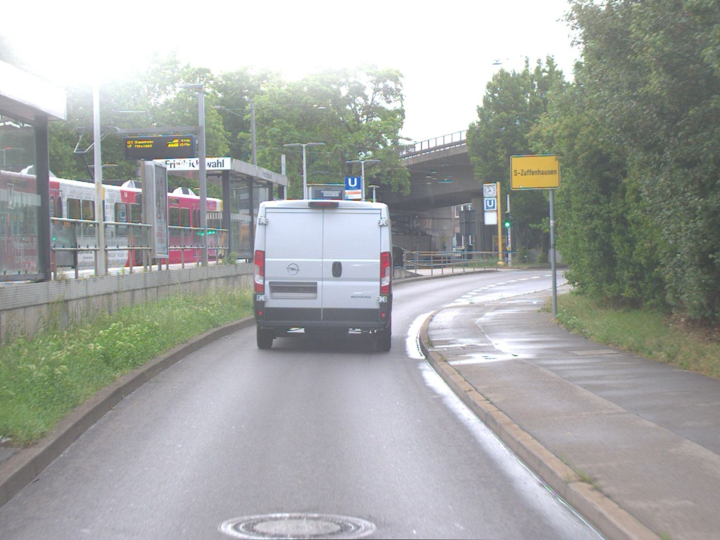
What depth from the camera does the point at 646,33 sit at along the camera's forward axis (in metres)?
17.6

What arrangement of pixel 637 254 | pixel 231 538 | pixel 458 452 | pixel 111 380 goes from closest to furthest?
pixel 231 538 → pixel 458 452 → pixel 111 380 → pixel 637 254

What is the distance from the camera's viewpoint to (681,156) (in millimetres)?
19064

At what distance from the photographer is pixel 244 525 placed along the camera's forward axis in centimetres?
848

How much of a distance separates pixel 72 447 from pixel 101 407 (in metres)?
2.31

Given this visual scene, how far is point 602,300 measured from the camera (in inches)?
1154

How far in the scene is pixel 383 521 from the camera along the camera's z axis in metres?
8.75

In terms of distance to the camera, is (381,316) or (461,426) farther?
(381,316)

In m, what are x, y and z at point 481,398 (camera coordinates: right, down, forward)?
(1.17, 1.23, 14.84)

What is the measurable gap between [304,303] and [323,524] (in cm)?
1314

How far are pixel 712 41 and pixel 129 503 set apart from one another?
10084 mm

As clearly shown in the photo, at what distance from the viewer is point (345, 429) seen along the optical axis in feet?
42.9

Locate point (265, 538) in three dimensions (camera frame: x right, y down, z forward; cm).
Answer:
(-50, 140, 808)

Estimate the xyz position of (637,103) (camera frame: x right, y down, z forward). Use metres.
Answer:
(3.43, -2.04, 19.06)

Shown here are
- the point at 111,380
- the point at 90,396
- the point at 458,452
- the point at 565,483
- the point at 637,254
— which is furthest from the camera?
the point at 637,254

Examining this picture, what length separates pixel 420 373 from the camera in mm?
19032

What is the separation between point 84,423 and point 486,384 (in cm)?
523

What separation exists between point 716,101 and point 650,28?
1145mm

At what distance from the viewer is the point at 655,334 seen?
68.7 feet

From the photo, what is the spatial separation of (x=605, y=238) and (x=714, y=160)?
343 inches

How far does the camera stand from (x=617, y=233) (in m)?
26.0

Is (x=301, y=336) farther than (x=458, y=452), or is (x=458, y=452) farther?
(x=301, y=336)

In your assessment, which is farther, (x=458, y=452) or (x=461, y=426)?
(x=461, y=426)
